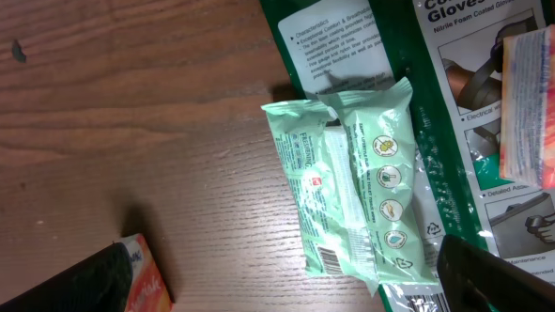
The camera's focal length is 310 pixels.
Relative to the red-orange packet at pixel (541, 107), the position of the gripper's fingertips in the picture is lower.
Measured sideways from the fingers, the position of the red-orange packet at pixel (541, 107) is 4.7 inches to the right.
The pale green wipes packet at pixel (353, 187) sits 3.6 inches from the gripper's fingertips.
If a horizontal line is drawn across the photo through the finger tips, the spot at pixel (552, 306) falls below it.
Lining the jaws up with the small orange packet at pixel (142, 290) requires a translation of 4.0 inches to the left and 4.6 inches down.
